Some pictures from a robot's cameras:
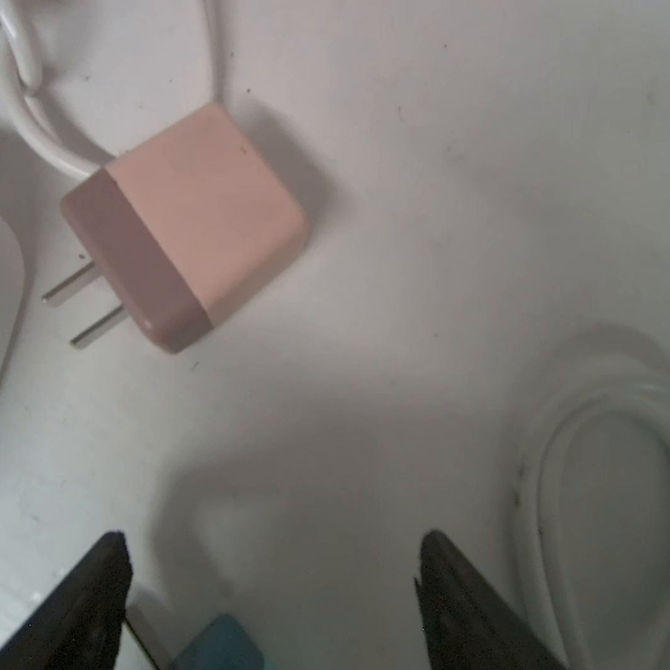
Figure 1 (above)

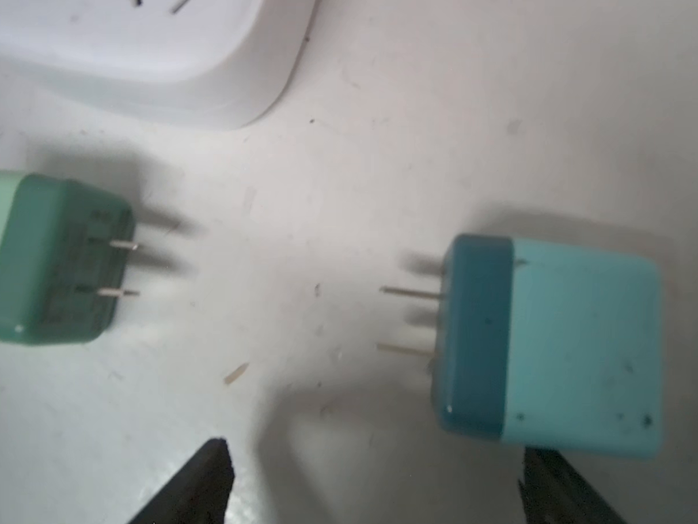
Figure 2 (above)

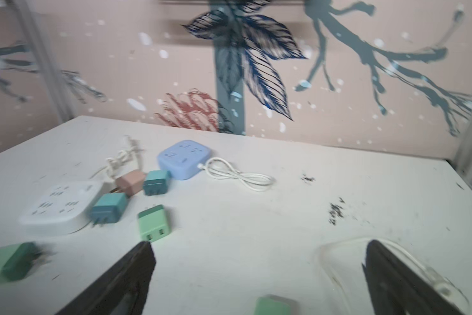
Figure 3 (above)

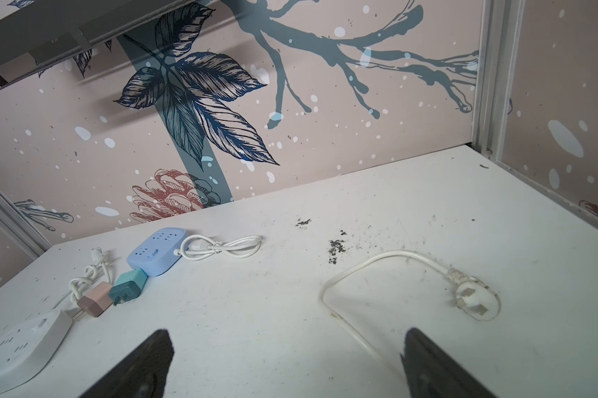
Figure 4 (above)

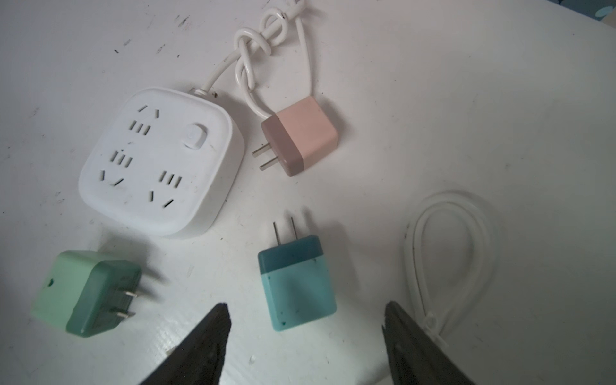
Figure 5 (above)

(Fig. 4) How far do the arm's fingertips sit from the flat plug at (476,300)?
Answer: 21.5 centimetres in a straight line.
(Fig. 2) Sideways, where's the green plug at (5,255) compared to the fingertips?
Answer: About 9.0 centimetres left.
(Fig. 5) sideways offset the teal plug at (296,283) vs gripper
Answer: 0.5 centimetres left, roughly.
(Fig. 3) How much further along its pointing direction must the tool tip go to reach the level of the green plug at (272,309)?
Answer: 7.0 centimetres along the approach axis.
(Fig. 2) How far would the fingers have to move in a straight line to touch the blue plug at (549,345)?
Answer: Distance is 4.9 centimetres.
